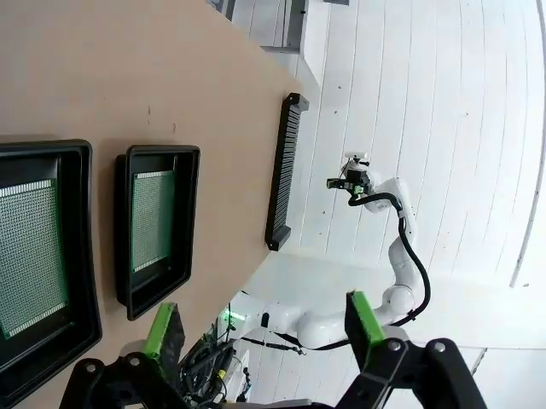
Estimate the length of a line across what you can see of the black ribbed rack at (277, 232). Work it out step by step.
Actual size ≈ 47.6 cm
Edges: (274, 250), (296, 94)
Size in the image = √((296 − 274)² + (250 − 94)²) = 158 px
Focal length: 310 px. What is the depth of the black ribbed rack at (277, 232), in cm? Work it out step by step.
Distance from the camera = focal length × actual size ÷ size in the image = 310 × 47.6 ÷ 158 = 93.4 cm
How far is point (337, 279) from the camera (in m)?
2.098
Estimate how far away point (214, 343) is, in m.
1.016
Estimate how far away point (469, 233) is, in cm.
188.4
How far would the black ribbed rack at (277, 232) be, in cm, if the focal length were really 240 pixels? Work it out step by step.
Distance from the camera = focal length × actual size ÷ size in the image = 240 × 47.6 ÷ 158 = 72.3 cm
